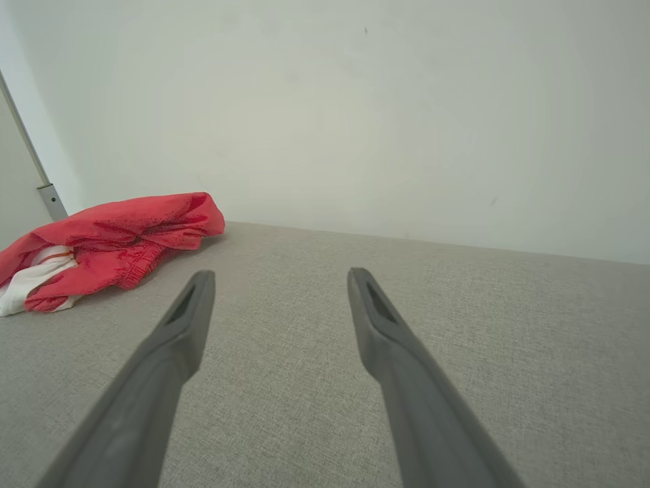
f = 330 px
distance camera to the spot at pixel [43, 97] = 895 mm
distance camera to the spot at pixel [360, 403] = 199 mm
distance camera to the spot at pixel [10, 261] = 344 mm
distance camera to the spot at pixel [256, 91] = 608 mm
